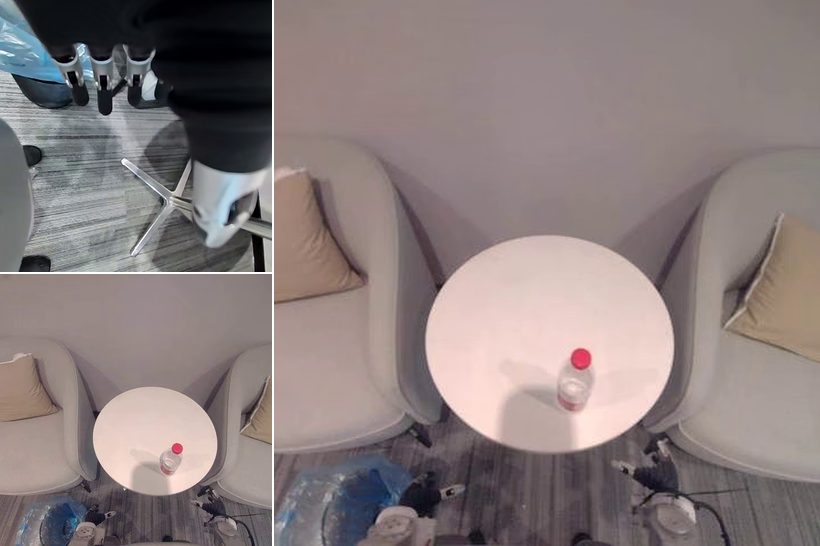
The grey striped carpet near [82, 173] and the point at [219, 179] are 55.8 centimeters apart.
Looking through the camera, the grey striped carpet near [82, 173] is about 57.9 centimeters away.
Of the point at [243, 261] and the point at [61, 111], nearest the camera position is the point at [61, 111].
